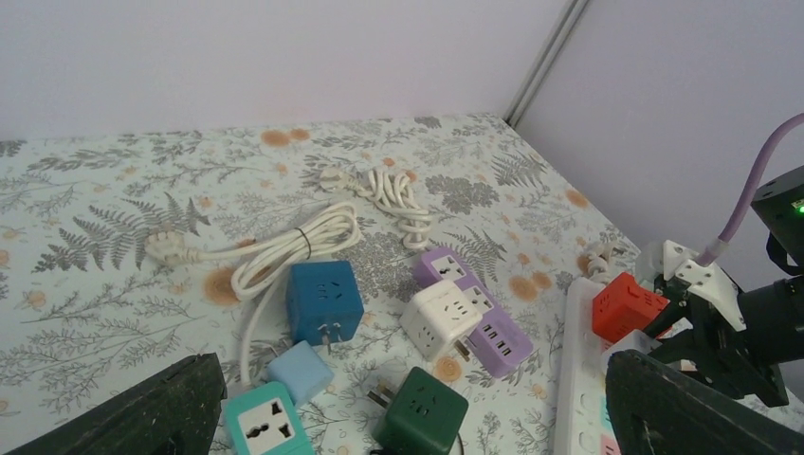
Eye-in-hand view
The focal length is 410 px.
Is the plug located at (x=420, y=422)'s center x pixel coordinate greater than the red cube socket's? no
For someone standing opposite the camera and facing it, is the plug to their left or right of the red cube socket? right
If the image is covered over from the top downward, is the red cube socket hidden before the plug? yes
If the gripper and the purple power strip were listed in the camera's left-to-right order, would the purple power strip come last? yes
